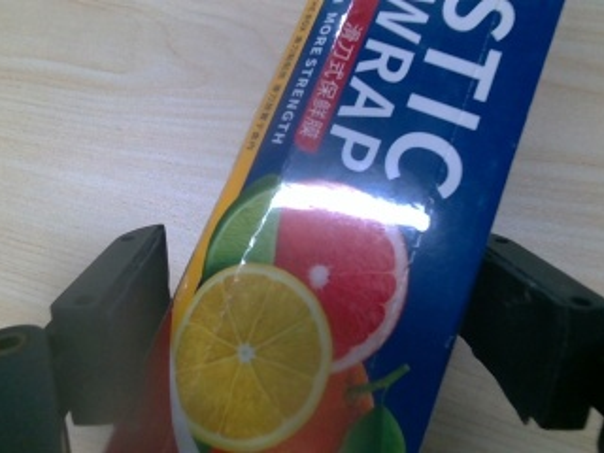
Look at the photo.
What depth would a depth sensor at the camera report for the spot at pixel <267, 221>?

Approximately 7.8 cm

hey which is further back, the spot at pixel <36, 157> or the spot at pixel <257, 197>

The spot at pixel <36, 157>

Please report the distance between the lens and the spot at pixel <157, 423>.

Approximately 6.3 cm

Which sits in front relative to the camera, the spot at pixel <438, 372> or the spot at pixel <123, 34>?

The spot at pixel <438, 372>

Work out how far the spot at pixel <438, 372> is from the spot at pixel <157, 423>.

Approximately 4.8 cm

What's the range from the camera to the spot at pixel <165, 399>?

Approximately 6.3 cm

